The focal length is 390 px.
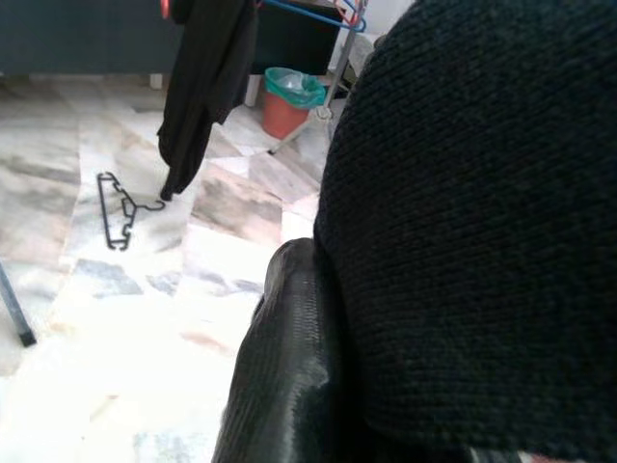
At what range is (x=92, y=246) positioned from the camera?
1.03 m

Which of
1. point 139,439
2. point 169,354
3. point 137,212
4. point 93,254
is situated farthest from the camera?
point 137,212

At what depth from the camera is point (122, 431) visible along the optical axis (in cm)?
75.5

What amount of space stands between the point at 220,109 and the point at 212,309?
49.5 centimetres

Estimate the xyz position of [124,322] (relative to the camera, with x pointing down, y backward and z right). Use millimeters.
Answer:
(198, -908, -444)

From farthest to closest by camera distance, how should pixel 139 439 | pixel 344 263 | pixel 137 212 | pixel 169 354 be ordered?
pixel 137 212 > pixel 169 354 > pixel 139 439 > pixel 344 263

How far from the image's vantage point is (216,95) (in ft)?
2.91

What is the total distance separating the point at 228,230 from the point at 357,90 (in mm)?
1214

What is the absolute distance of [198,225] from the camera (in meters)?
1.22

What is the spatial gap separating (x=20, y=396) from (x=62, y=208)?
1.786 feet

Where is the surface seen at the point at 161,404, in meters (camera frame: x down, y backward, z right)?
(0.345, -0.808, -0.318)

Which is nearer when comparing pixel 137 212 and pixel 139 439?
pixel 139 439

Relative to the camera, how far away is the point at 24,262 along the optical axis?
3.078 ft

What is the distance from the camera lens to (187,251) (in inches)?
44.25

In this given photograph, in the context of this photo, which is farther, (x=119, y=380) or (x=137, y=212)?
(x=137, y=212)

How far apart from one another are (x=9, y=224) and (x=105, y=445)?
643 millimetres

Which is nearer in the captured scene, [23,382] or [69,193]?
[23,382]

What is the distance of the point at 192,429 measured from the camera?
2.607 feet

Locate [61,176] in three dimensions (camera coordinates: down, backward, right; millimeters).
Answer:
(-191, -1191, -783)

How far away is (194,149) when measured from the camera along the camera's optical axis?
1.03 meters

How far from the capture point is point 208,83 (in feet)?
2.90

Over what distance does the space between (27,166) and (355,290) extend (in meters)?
1.44
